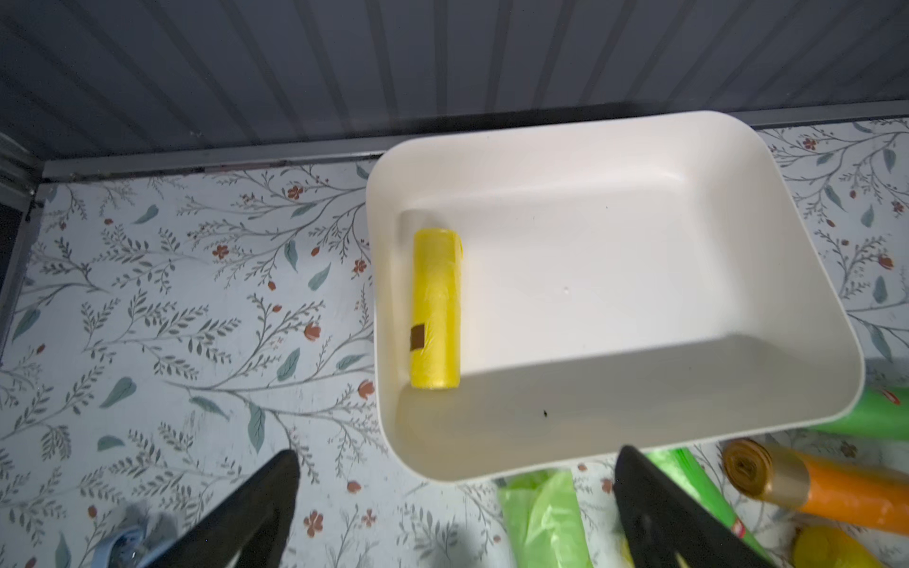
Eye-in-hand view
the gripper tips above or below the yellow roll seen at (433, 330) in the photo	Below
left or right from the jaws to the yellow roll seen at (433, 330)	Left
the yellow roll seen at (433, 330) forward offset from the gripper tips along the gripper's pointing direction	157 millimeters
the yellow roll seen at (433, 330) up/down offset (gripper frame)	Down 63 millimeters
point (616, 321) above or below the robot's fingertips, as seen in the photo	Above
